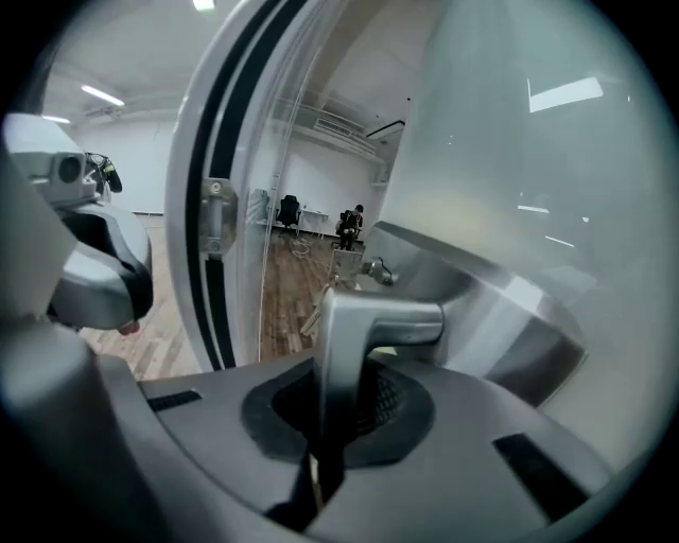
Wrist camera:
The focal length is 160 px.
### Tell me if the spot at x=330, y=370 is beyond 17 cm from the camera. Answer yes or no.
No

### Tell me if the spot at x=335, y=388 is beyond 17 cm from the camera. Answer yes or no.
No

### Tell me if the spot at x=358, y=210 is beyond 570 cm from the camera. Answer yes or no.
No

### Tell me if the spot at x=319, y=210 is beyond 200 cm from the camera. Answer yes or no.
Yes

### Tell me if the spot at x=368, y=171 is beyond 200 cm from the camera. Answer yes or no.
Yes

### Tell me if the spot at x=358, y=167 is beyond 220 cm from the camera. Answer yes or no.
Yes

